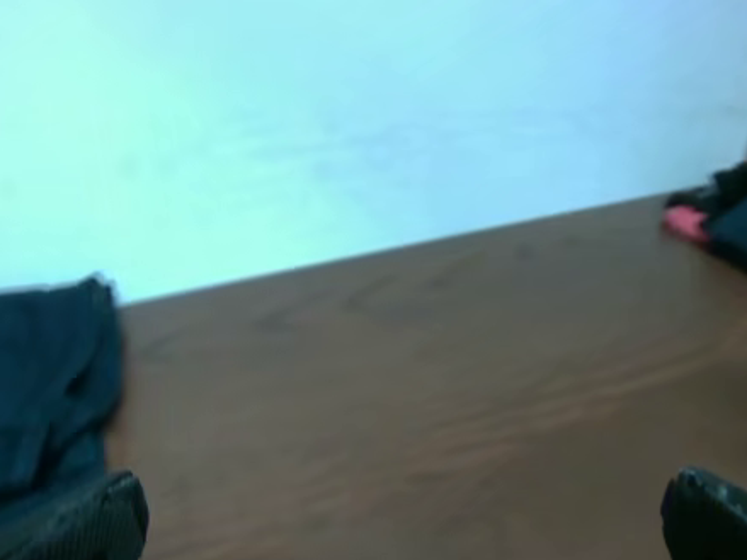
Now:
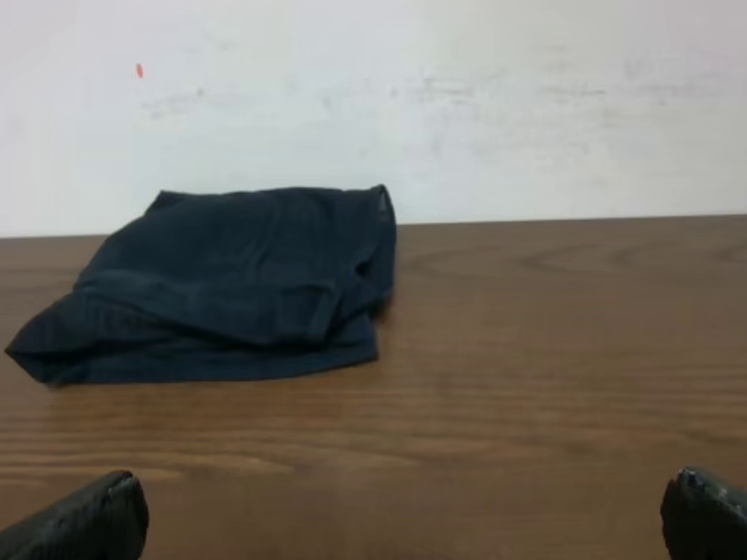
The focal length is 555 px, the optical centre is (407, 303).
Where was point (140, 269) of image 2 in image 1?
out of view
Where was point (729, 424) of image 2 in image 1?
[443, 457]
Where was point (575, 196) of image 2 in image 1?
[306, 245]
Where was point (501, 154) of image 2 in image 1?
[222, 218]
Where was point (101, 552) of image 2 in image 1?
on the gripper
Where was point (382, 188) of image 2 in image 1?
[93, 280]
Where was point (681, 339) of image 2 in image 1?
[405, 379]
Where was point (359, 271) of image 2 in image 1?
[71, 390]
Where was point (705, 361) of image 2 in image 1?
[424, 397]
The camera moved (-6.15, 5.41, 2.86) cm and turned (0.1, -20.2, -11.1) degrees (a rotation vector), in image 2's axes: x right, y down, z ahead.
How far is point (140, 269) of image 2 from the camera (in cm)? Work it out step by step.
Match in image 1: out of view, so can't triangulate
Estimated depth ≈ 44.7 cm
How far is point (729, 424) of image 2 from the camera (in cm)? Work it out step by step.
Match in image 1: (443, 457)
Lens distortion: small
Corrected for the turn = (443, 457) rotated by (-0.1, 20.2, 11.1) degrees = (617, 495)
Shift in x = 617 − 729 = -112 px
Pixels from centre = 617 − 407 = 210 px
Depth = (focal length × move right − pixels from centre × move ahead) / shift = (555 × (-6.15) − 210 × 2.86) / (-112) = (-3413.25 − 600.6) / (-112) = -4013.85 / (-112) = 35.8 cm
